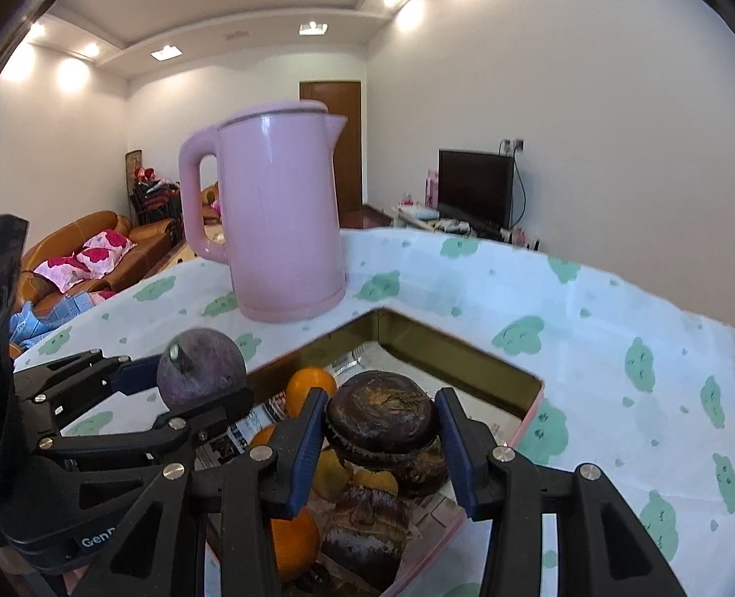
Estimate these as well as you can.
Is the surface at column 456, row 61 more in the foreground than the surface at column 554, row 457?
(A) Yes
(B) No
(B) No
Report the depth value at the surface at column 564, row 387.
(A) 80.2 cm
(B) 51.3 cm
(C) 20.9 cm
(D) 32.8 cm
(C) 20.9 cm
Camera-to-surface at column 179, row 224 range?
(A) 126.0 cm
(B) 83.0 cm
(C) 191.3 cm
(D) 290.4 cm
(D) 290.4 cm
